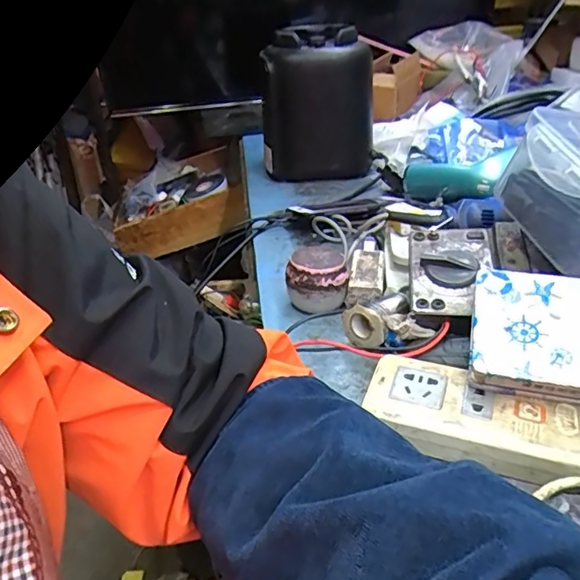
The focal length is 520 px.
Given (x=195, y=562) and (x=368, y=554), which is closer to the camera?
(x=368, y=554)

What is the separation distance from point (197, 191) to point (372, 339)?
89.2 cm

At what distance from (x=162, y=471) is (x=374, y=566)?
5.71 inches

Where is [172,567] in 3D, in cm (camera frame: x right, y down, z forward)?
(-25.2, 59.4, 111.8)

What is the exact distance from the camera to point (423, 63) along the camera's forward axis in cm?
102.7

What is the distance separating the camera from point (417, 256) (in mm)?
491

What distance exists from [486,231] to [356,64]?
0.39 m

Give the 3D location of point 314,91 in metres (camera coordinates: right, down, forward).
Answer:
(0.037, -0.300, 0.789)

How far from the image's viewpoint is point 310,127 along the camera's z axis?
0.82 metres

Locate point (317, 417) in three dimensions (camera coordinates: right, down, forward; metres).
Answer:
(0.014, 0.068, 0.279)

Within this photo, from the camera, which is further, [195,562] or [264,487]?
[195,562]

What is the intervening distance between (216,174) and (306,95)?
1.924 ft

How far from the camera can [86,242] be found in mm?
281

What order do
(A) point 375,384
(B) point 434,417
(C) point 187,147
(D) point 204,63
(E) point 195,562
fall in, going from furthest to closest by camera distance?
(C) point 187,147 > (D) point 204,63 > (E) point 195,562 > (A) point 375,384 > (B) point 434,417

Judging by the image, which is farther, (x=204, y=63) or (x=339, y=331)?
(x=204, y=63)

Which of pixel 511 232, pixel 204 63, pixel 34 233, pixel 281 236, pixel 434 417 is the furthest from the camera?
pixel 204 63

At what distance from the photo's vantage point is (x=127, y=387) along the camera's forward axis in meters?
0.27

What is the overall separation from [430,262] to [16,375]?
353mm

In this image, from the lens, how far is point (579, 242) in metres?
0.39

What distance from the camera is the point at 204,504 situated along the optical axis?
0.28 meters

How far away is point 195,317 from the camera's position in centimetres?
31.2

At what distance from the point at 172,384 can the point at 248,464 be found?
0.194 ft

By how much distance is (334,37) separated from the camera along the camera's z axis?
0.75m
